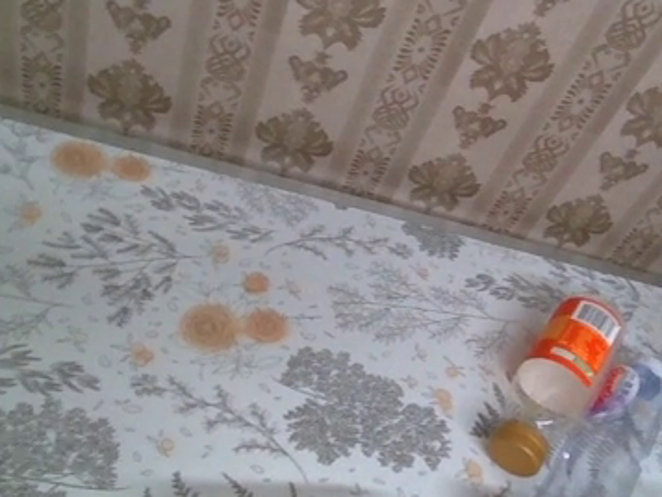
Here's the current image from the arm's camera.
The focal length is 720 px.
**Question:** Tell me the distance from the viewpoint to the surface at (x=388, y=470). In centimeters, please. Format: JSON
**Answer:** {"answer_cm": 49}

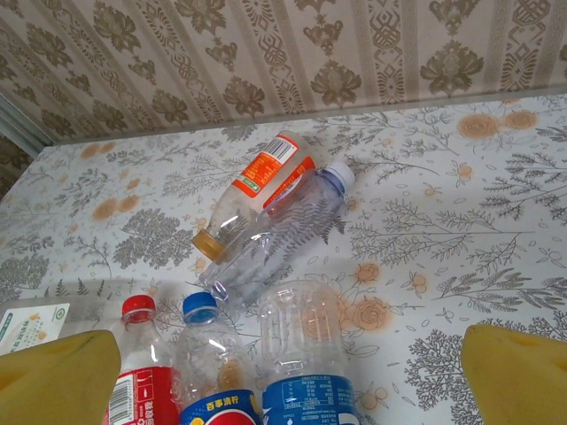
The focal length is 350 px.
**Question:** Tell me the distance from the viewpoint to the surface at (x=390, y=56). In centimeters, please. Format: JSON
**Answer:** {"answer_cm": 42}

